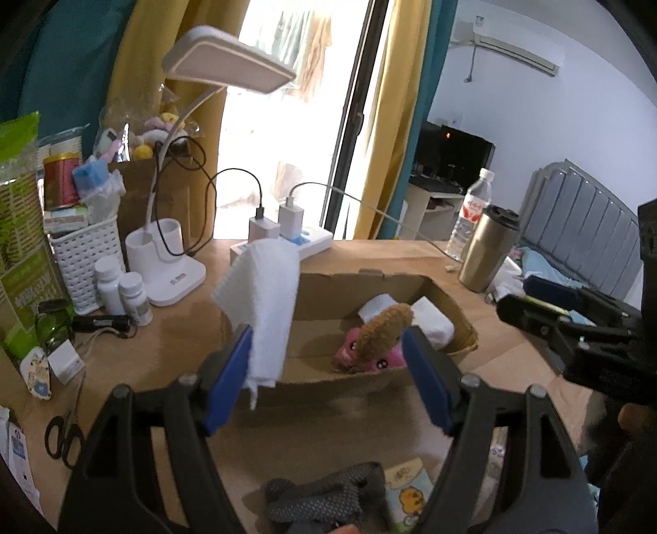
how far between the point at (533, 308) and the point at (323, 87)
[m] 1.711 m
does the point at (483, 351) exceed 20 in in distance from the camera no
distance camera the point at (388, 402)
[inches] 9.2 in
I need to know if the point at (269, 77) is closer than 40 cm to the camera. yes
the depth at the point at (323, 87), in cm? 134.0 cm
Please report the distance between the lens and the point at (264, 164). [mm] 1747 mm
